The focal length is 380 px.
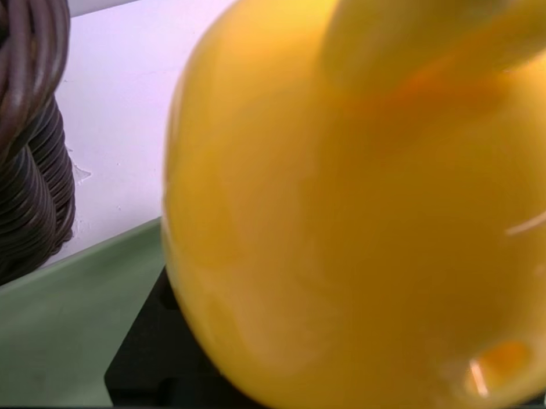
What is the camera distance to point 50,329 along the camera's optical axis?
12.5 centimetres

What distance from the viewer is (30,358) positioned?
0.120 meters

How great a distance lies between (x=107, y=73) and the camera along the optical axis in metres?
0.199

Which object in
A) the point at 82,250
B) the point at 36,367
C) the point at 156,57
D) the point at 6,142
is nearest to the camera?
the point at 6,142

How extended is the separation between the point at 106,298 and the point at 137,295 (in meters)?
0.011

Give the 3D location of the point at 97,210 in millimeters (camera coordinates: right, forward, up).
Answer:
(-73, 155, -2)

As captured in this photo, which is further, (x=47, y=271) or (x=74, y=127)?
(x=74, y=127)

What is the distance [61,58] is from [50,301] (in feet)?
0.316

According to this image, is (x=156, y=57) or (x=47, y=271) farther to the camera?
(x=156, y=57)

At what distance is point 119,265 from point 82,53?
13.8cm

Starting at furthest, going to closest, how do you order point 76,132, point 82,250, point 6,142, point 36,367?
point 76,132 → point 82,250 → point 36,367 → point 6,142

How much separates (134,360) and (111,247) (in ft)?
0.253

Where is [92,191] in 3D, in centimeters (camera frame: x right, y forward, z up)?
(-7.8, 15.9, 0.5)

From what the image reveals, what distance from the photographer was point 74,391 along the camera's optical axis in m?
0.116

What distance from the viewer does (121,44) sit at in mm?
213

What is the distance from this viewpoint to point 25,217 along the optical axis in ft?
0.319

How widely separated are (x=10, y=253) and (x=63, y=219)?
0.025 metres

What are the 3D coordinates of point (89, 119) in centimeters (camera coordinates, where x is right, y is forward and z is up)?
(-9.0, 18.2, 4.1)

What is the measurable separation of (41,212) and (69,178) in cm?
2.6

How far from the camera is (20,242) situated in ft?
0.355

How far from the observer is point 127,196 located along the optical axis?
0.521ft

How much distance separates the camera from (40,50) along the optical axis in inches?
2.36

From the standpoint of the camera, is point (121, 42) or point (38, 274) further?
point (121, 42)
